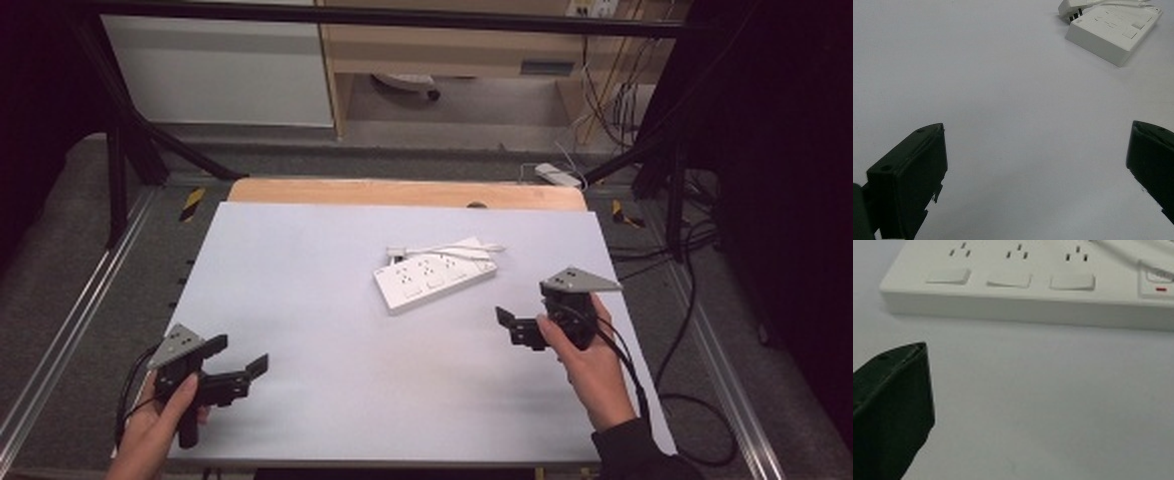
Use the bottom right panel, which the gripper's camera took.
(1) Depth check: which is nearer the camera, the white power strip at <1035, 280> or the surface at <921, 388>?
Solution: The surface at <921, 388>
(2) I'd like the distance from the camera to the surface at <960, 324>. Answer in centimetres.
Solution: 27.7 centimetres
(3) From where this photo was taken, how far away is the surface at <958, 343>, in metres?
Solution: 0.267 metres
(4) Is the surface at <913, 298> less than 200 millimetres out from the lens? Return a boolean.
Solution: False
